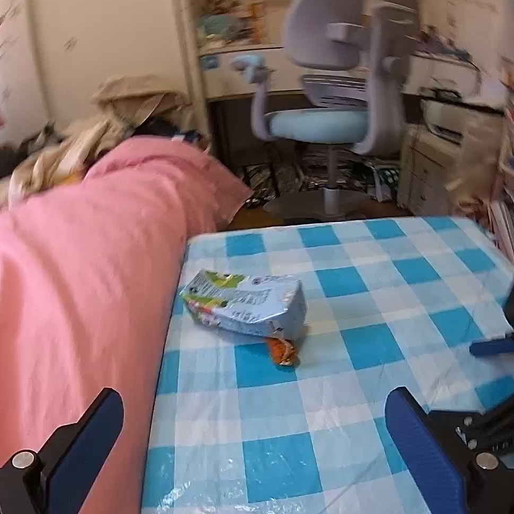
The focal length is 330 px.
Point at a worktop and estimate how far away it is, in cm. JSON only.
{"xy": [308, 464], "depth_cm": 22.9}
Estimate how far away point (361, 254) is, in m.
0.439
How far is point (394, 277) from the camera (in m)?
0.395
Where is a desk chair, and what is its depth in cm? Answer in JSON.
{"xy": [334, 88], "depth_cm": 66.0}
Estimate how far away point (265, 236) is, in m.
0.492
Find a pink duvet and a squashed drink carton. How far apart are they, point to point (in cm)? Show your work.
Pink duvet: at (6, 327), depth ≈ 29.9 cm
Squashed drink carton: at (243, 303), depth ≈ 31.7 cm
Gap across the image ≈ 27.7 cm
Depth gap = 31.7 − 29.9 = 1.8 cm
Total distance = √(gap across the image² + depth gap²) = √(27.7² + 1.8²) = 27.8 cm
